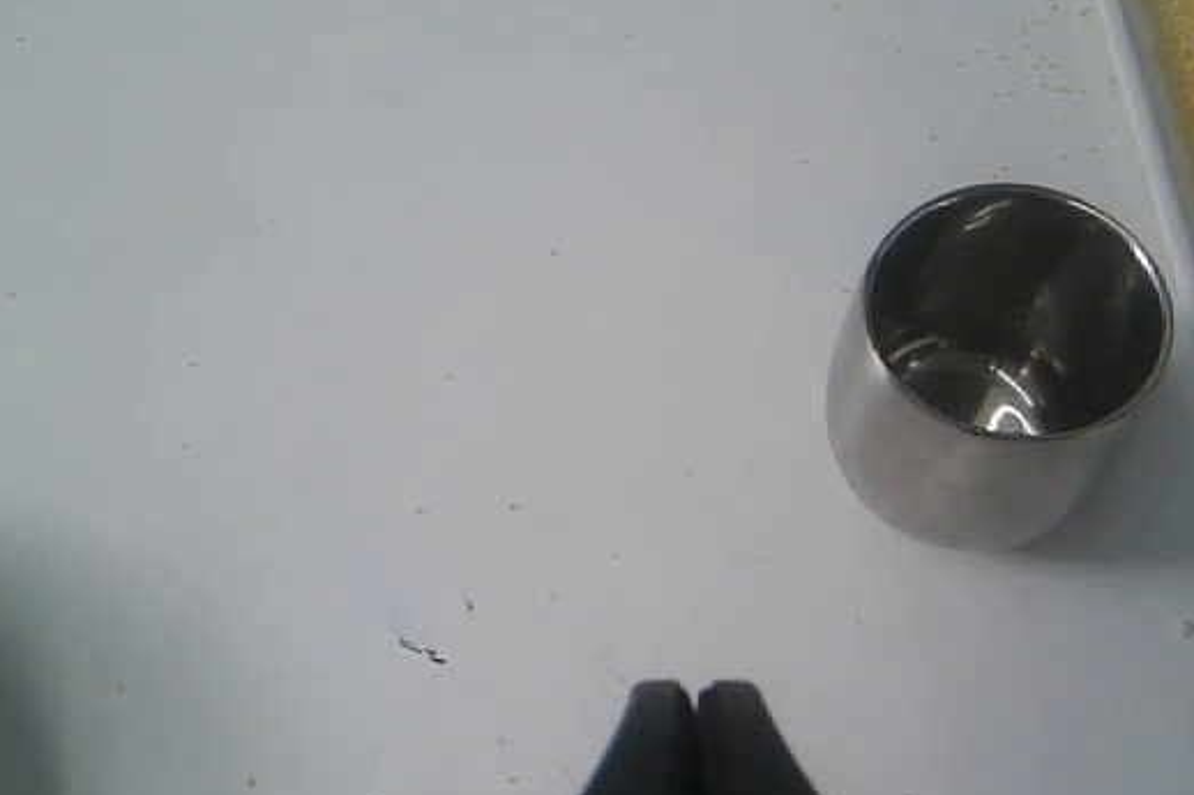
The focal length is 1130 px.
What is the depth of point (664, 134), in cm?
37.3
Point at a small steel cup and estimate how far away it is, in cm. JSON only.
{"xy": [1006, 342], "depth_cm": 30.6}
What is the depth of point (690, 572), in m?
0.307
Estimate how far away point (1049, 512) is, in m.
0.276
